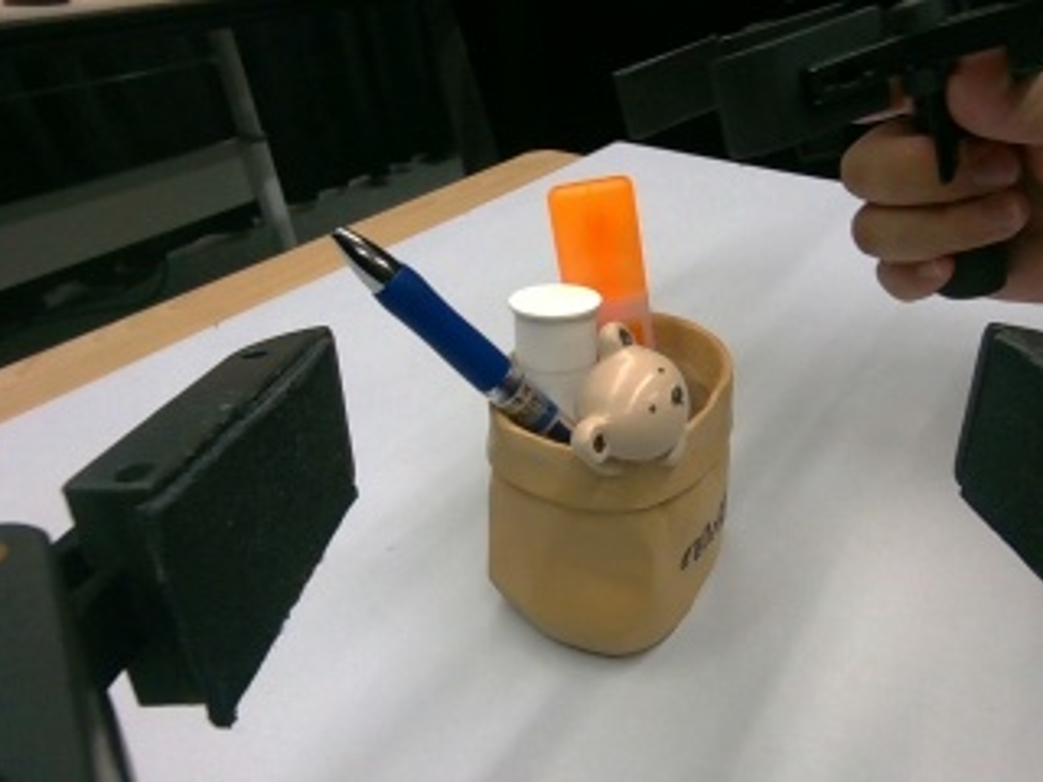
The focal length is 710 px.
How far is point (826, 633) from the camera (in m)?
0.222
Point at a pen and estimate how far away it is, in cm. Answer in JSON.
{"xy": [402, 291], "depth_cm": 16.8}
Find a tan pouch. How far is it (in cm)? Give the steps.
Location: (601, 542)
Endpoints: (490, 483), (725, 483)
Apparent span = 725 − 490 = 235 px
Real span ≈ 6.9 cm
Distance from the camera = focal length × real span ÷ apparent span = 710 × 6.9 ÷ 235 = 20.8 cm
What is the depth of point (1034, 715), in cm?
19.7
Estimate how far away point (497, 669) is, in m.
0.216
